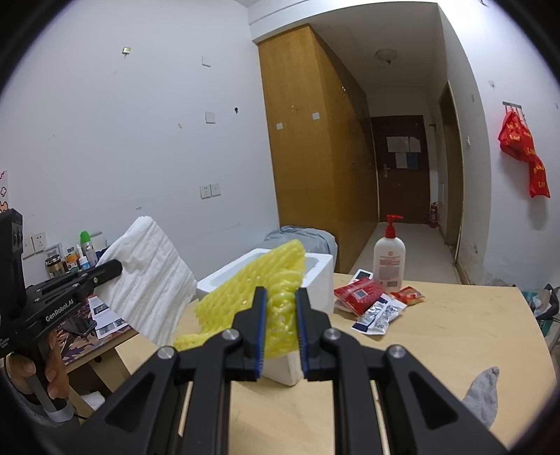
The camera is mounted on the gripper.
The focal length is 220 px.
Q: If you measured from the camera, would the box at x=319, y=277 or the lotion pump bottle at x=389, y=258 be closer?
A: The closer one is the box.
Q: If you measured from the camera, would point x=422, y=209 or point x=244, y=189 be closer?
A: The closer one is point x=244, y=189.
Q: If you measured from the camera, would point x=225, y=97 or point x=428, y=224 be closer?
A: The closer one is point x=225, y=97.
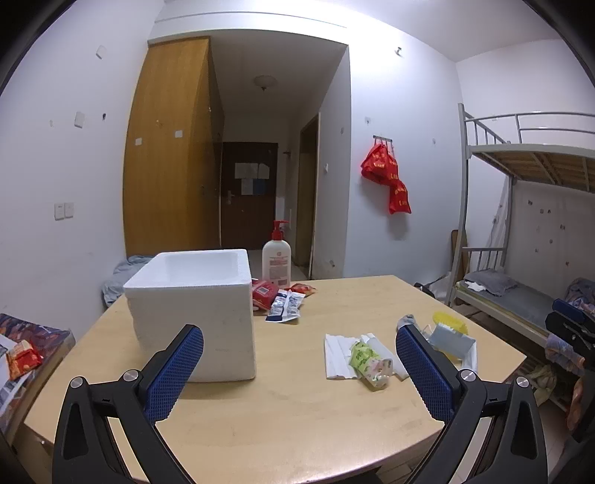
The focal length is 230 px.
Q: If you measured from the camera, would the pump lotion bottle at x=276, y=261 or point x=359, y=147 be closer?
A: The closer one is the pump lotion bottle at x=276, y=261.
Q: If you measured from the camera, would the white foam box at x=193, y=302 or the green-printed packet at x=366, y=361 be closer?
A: The closer one is the white foam box.
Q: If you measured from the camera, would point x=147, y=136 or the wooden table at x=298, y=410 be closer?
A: The closer one is the wooden table at x=298, y=410.
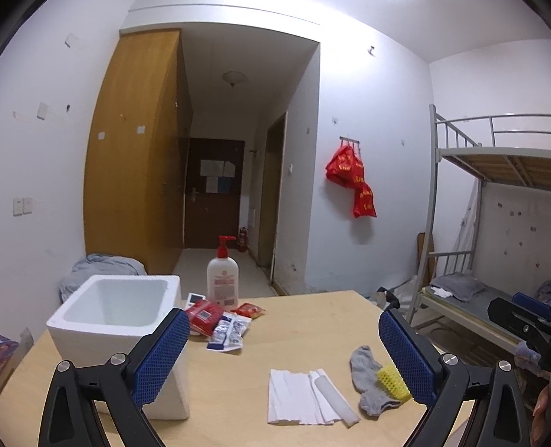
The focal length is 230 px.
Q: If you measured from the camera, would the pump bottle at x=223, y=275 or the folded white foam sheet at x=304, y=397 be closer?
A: The closer one is the folded white foam sheet.
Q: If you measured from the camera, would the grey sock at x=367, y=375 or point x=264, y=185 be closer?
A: The closer one is the grey sock at x=367, y=375.
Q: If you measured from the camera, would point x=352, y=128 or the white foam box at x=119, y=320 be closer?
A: The closer one is the white foam box at x=119, y=320.
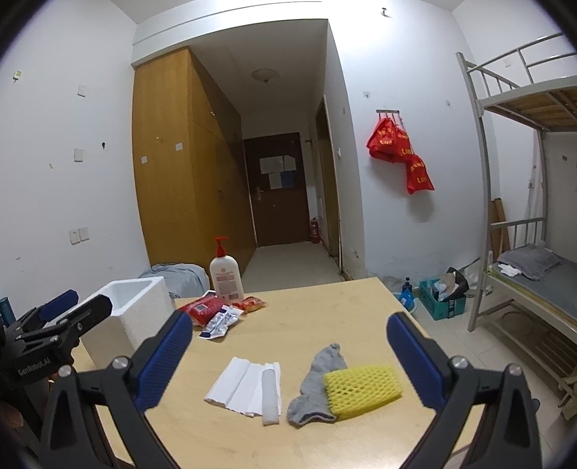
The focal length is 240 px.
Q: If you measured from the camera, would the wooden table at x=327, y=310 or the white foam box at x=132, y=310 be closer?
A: The closer one is the white foam box.
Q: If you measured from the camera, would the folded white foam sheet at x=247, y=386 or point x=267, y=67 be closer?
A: The closer one is the folded white foam sheet at x=247, y=386.
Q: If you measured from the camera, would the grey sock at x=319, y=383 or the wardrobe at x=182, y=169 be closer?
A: The closer one is the grey sock.
